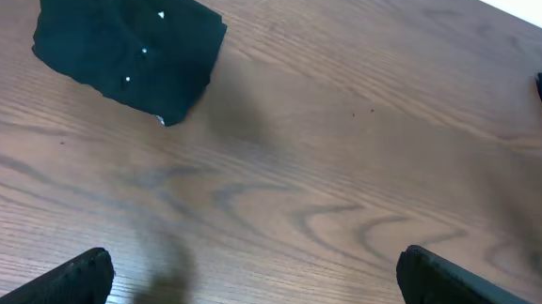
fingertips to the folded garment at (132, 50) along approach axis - 292 millimeters
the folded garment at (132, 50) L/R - left
